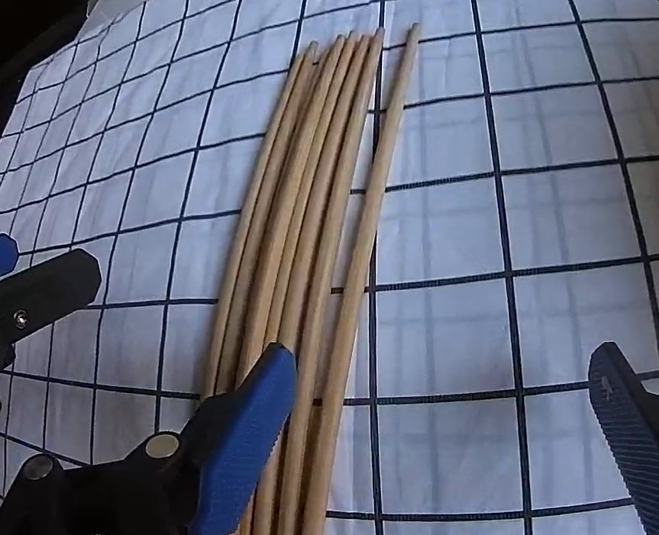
- more distant: the spot at [149, 485] or the spot at [79, 8]: the spot at [79, 8]
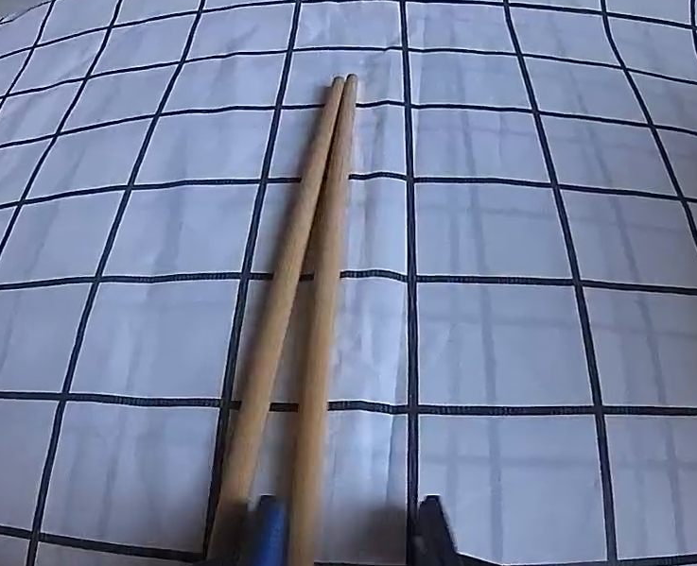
- more distant: the spot at [304, 431] or the spot at [193, 295]: the spot at [193, 295]
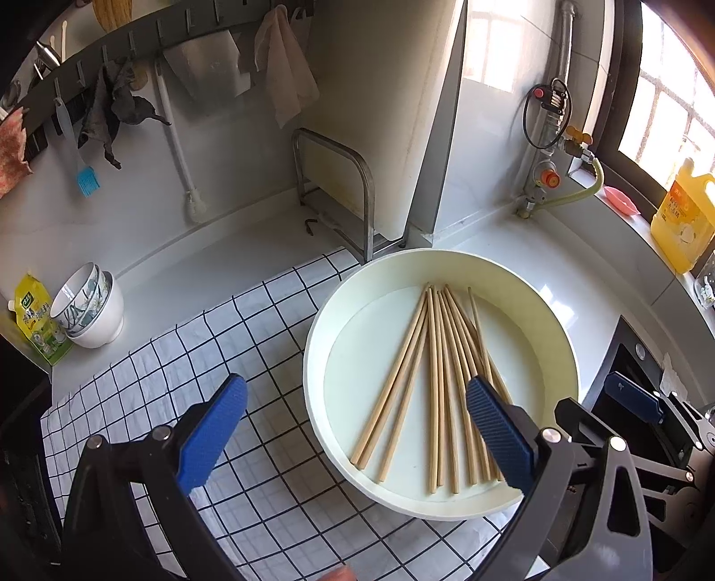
- more distant: the spot at [182, 446] or the spot at [396, 192]: the spot at [396, 192]
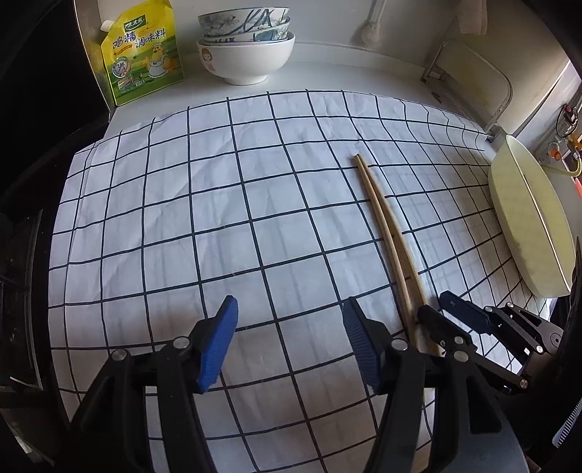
- more distant: the spot at [199, 105] or the spot at [369, 345]: the spot at [199, 105]
